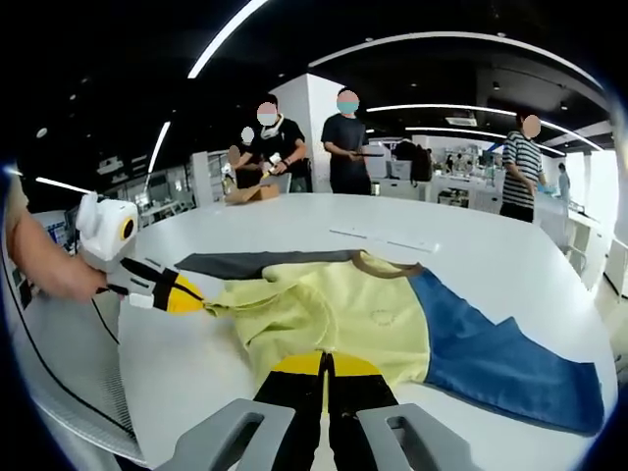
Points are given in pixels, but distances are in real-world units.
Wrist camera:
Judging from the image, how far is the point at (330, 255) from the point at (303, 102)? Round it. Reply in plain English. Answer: About 126 inches, straight-line.
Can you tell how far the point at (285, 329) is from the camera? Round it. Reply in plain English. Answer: It's 9 inches away.
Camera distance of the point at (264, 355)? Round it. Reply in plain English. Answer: It's about 7 inches away.
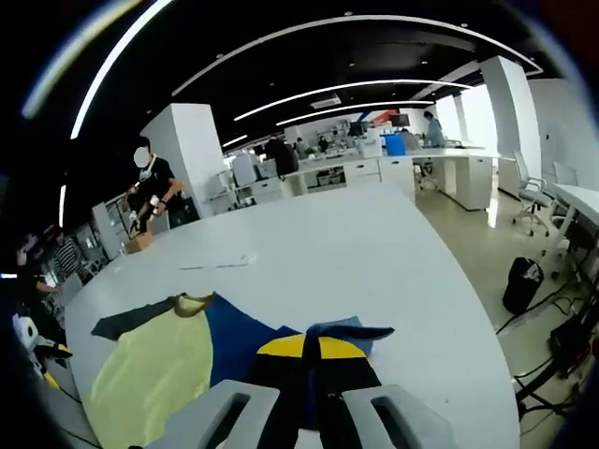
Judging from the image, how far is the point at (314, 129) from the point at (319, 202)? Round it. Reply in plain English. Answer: About 228 inches, straight-line.
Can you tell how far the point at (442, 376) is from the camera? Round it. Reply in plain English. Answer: It's 6 inches away.
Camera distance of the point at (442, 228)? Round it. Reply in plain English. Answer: It's about 70 inches away.
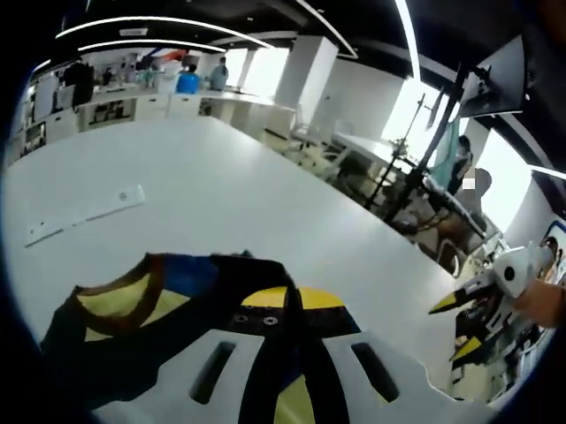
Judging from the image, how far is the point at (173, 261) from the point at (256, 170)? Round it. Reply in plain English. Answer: About 12 inches, straight-line.
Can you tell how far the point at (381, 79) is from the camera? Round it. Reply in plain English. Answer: It's 122 inches away.
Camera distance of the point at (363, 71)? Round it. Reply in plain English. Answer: It's about 127 inches away.
